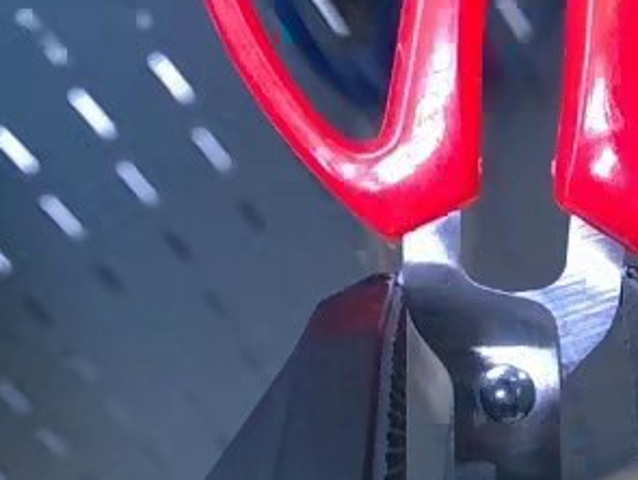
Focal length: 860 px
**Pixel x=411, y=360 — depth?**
9.7 centimeters

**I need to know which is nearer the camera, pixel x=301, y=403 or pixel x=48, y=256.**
pixel x=301, y=403

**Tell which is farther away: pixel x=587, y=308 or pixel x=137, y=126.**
pixel x=137, y=126

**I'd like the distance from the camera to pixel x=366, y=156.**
9.5 centimeters

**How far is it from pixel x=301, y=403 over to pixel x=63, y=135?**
14.3 centimeters

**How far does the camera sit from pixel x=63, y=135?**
19.9 centimeters

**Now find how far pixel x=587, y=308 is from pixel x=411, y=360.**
2.1 centimeters

